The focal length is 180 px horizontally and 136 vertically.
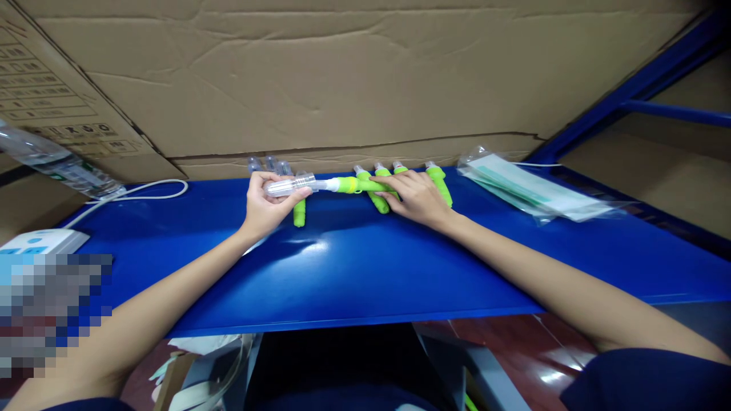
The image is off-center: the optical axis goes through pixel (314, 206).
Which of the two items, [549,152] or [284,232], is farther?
[549,152]

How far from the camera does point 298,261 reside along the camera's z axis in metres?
0.287

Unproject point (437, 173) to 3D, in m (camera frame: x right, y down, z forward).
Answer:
(0.274, -0.097, 0.404)

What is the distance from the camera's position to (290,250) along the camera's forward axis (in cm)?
30.1

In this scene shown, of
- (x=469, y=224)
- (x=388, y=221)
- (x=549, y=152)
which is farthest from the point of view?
(x=549, y=152)

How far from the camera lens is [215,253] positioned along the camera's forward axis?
233mm

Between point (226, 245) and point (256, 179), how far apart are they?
0.410 ft

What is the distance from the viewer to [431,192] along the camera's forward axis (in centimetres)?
27.0

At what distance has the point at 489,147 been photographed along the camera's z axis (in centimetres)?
43.4

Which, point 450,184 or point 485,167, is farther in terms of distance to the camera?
point 450,184

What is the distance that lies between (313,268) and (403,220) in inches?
7.83

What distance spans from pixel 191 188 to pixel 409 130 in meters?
0.540

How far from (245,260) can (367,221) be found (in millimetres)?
228

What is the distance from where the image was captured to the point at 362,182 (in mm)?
295

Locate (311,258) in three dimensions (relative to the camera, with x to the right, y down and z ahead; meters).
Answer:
(-0.006, 0.111, 0.292)

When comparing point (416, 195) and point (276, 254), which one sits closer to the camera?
point (416, 195)

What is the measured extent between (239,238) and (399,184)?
0.827 ft

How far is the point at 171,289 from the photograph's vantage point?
20.6cm

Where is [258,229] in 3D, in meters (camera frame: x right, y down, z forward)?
(-0.078, 0.042, 0.251)

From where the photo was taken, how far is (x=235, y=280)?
261 mm

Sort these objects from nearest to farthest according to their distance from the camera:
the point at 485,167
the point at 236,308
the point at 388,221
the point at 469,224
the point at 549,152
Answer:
1. the point at 236,308
2. the point at 469,224
3. the point at 388,221
4. the point at 485,167
5. the point at 549,152

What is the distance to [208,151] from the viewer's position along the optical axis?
0.389 metres

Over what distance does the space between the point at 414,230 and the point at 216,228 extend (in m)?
0.455
